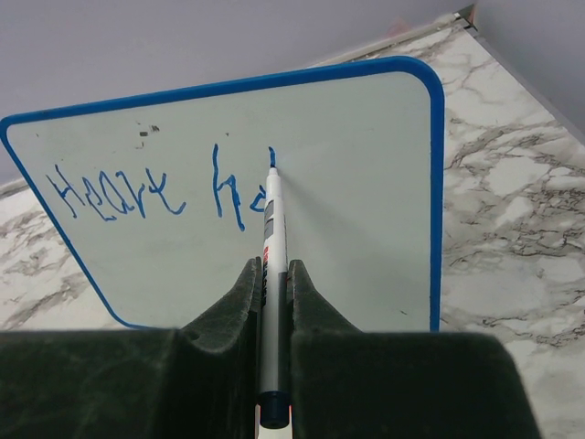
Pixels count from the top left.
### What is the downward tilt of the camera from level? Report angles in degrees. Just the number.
51

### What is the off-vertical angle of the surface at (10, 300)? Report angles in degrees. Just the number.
90

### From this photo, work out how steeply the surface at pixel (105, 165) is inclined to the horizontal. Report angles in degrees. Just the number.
66

